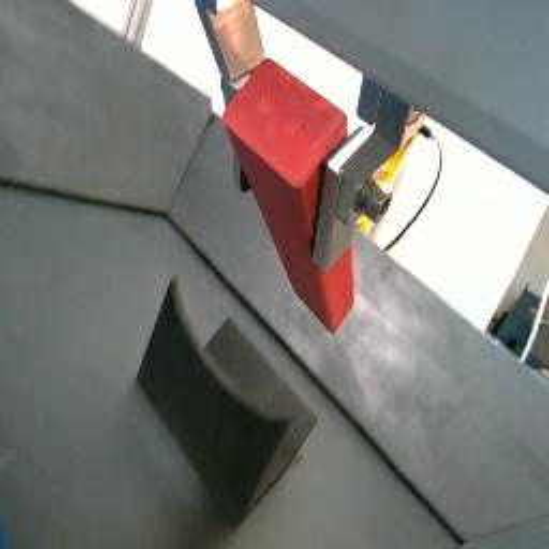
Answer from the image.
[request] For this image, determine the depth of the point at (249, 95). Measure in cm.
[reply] The camera is separated from the point at (249, 95) by 12.1 cm.
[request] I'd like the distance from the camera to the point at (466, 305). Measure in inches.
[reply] The range from the camera to the point at (466, 305) is 21.3 in.
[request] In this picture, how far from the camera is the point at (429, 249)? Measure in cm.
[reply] The point at (429, 249) is at a depth of 58.5 cm.
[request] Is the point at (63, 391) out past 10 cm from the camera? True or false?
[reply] True
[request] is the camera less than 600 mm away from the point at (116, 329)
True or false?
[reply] True
